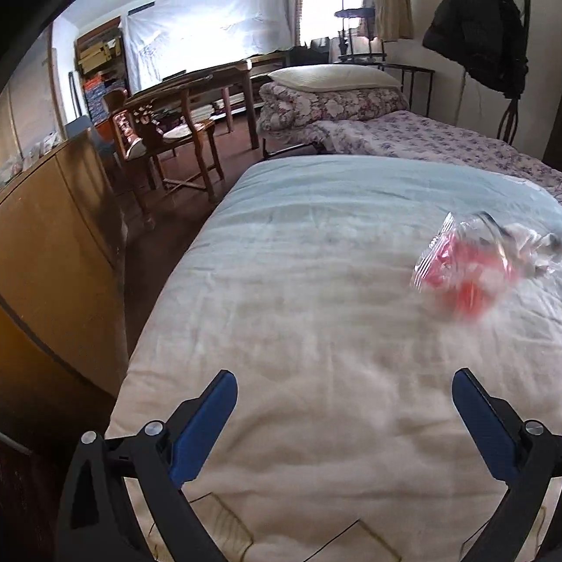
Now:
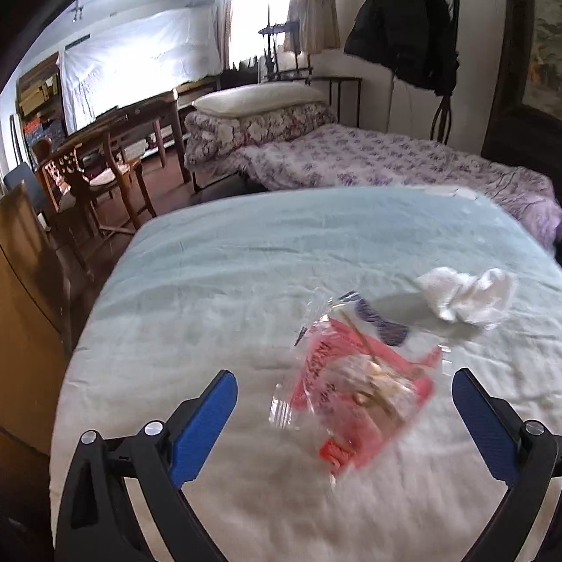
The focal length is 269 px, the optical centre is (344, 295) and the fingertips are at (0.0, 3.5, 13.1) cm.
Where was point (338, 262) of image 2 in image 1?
[443, 211]
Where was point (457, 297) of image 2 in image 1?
[528, 245]
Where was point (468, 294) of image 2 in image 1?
[536, 246]
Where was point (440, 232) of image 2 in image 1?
[514, 206]
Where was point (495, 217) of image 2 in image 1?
[554, 206]
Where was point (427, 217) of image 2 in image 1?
[504, 195]
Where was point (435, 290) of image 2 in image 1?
[515, 235]
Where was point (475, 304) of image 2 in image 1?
[539, 254]
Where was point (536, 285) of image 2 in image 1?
out of view
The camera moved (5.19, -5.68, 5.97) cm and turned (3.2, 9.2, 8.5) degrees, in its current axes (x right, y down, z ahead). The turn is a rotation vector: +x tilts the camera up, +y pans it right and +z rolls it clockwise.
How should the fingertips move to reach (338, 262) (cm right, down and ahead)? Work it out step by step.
In image 1: (443, 211)
Lens distortion: too large to triangulate
Depth by eye ≈ 21.1 cm
Right of the camera = (x - centre x) · depth / focal length = (338 - 344) · 21.1 / 269 = -0.5 cm
Down from the camera = (y - centre y) · depth / focal length = (262 - 295) · 21.1 / 269 = -2.6 cm
Offset = (right, down, depth) - fingertips = (-0.5, -2.6, 21.1) - (0.0, 3.5, 13.1) = (-0.5, -6.1, 8.0) cm
Is that point where the fingertips would close? no
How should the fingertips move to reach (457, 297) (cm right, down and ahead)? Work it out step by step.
In image 1: (528, 245)
Lens distortion: too large to triangulate
Depth by eye ≈ 16.7 cm
Right of the camera ≈ 7.4 cm
Down from the camera ≈ 0.1 cm
Offset = (right, down, depth) - fingertips = (7.4, 0.1, 16.7) - (0.0, 3.5, 13.1) = (7.4, -3.4, 3.6) cm
Is that point where the fingertips would close? no
